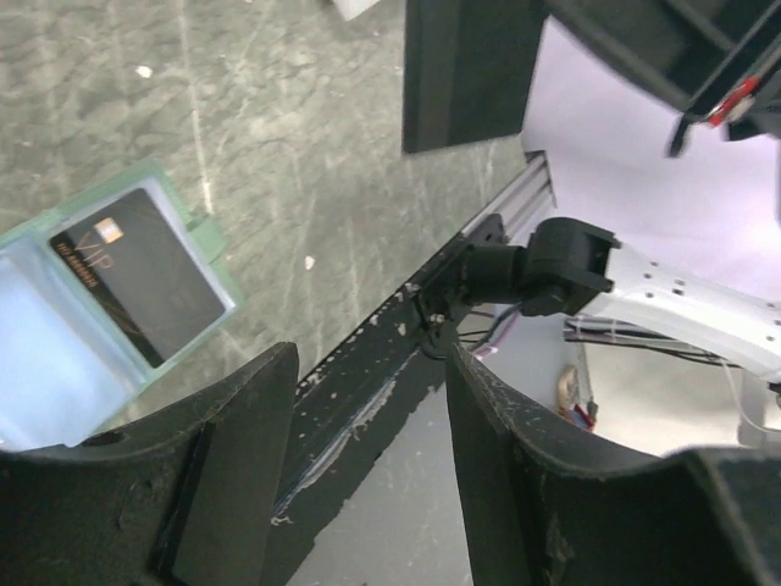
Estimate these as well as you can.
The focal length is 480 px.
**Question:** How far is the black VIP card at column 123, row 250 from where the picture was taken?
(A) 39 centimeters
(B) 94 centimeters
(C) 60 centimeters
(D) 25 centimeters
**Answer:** D

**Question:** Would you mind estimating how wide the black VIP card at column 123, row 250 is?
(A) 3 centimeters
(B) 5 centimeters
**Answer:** B

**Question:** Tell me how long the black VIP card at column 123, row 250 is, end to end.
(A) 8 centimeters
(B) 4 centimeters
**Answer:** A

